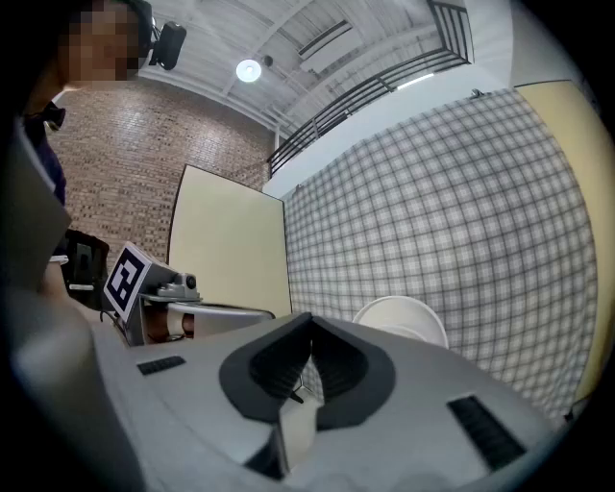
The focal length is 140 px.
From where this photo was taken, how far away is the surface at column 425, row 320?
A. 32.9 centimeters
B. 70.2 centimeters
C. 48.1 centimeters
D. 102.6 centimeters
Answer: A
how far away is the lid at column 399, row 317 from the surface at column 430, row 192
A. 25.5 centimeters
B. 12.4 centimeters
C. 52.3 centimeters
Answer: C
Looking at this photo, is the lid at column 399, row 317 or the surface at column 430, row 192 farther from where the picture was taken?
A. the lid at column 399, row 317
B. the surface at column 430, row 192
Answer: B
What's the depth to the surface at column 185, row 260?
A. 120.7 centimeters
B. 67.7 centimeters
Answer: B
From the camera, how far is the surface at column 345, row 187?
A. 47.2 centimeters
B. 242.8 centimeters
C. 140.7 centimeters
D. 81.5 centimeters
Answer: D
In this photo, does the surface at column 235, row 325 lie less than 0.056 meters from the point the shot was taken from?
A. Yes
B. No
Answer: B
